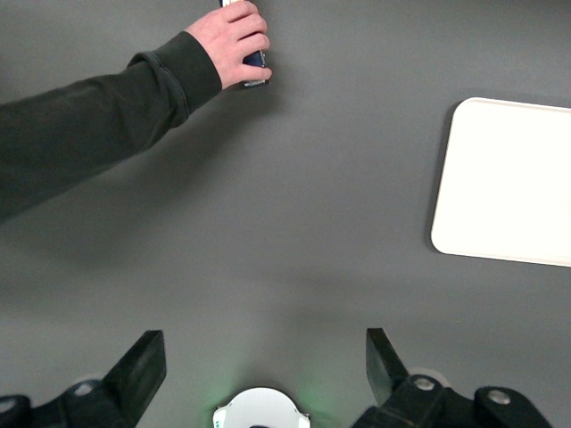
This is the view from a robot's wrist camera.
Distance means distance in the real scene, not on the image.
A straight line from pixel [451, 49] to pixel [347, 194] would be 24 cm long.
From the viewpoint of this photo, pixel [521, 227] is 55 cm away.
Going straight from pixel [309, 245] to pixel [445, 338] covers 30 cm.
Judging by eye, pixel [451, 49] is 47 cm from the camera.
